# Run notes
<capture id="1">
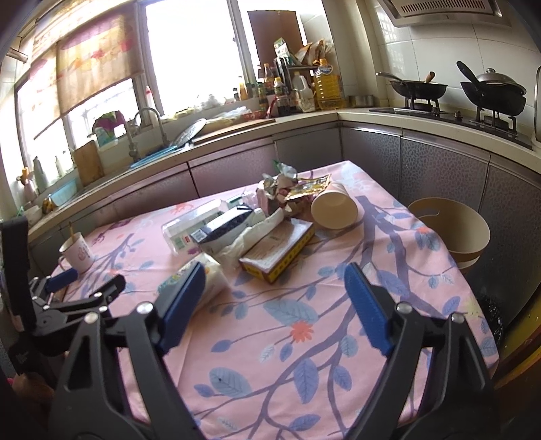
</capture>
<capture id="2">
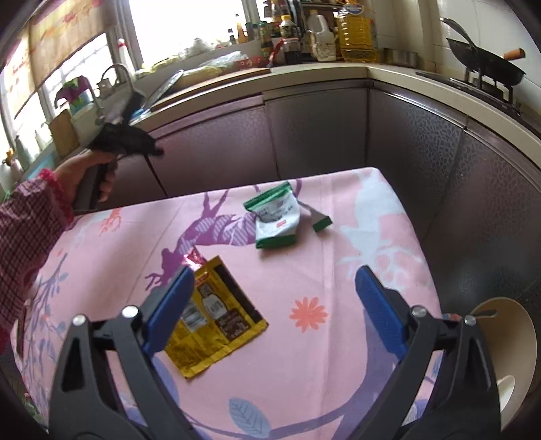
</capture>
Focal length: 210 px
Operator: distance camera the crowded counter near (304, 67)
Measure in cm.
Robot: 55.0 cm
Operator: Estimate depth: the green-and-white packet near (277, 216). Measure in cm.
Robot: 25.5 cm
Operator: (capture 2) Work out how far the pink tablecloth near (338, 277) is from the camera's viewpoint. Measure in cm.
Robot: 18.9 cm
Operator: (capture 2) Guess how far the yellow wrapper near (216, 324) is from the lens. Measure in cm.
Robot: 16.2 cm
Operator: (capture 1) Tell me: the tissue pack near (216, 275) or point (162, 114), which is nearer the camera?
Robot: the tissue pack near (216, 275)
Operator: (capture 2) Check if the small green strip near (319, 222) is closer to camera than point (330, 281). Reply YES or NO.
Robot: NO
